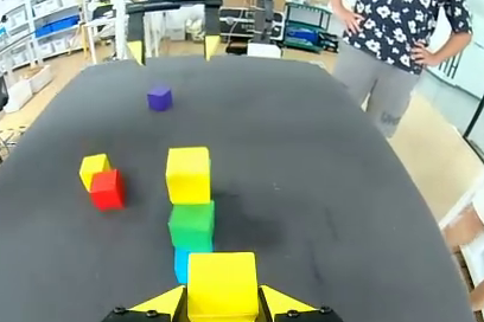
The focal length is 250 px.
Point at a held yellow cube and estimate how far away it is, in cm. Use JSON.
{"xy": [222, 287], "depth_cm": 10.1}
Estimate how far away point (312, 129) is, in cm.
37.8
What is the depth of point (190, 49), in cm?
286.9
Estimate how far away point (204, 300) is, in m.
0.10
